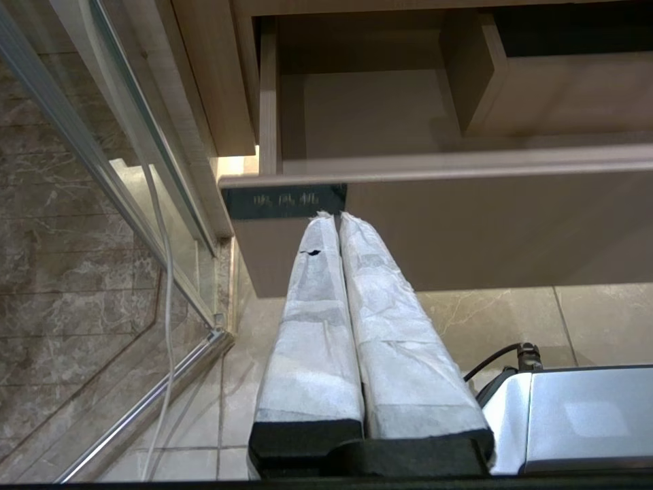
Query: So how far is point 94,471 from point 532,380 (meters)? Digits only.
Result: 0.557
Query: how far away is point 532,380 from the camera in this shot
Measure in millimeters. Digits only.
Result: 473
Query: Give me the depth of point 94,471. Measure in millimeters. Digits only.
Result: 554
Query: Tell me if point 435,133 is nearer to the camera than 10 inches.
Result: No.
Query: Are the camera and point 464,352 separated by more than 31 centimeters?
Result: Yes.
